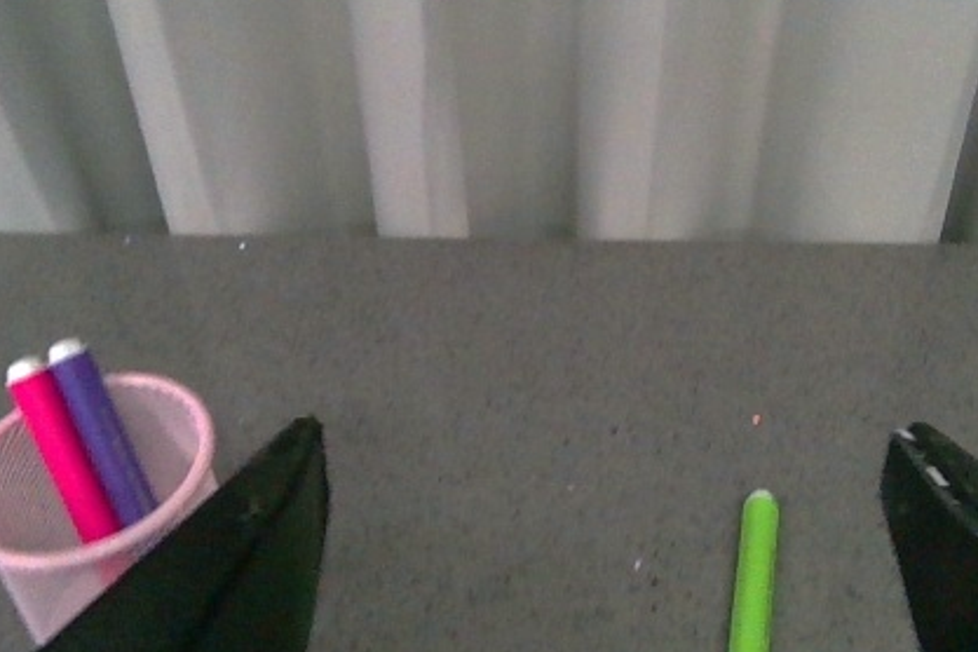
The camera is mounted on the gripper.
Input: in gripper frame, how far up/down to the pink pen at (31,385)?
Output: Down 130 millimetres
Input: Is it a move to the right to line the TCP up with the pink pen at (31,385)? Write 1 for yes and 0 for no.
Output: 0
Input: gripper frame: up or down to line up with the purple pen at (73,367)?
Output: Down
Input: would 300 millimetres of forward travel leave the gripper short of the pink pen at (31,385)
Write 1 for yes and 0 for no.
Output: 0
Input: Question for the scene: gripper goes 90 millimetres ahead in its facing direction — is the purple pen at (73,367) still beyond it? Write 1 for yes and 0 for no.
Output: 1
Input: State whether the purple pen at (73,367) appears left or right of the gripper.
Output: Left
